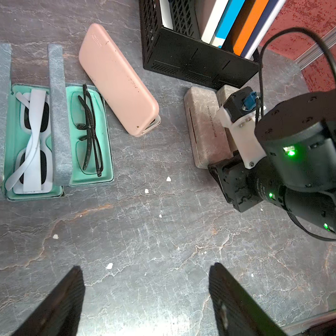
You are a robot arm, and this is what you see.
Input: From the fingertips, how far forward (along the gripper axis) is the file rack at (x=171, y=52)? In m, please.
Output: About 0.369 m.
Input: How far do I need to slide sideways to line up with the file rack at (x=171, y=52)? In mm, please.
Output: Right by 49 mm.
